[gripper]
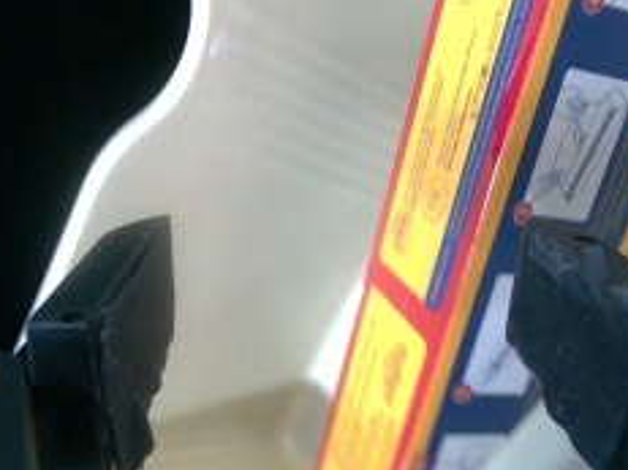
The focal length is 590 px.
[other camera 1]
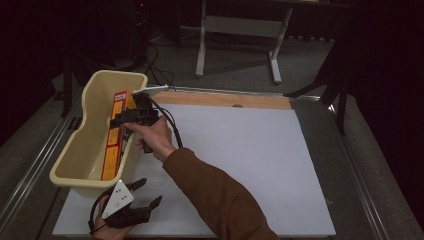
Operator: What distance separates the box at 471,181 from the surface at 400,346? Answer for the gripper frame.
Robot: 47 mm.
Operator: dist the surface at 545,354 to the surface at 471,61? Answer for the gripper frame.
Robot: 74 mm.
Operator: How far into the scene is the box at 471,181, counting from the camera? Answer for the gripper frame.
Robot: 135 mm.
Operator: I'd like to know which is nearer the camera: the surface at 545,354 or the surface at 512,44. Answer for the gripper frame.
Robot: The surface at 545,354.
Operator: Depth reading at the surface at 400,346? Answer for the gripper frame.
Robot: 153 mm.
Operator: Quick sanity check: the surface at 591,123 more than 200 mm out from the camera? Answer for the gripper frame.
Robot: No.
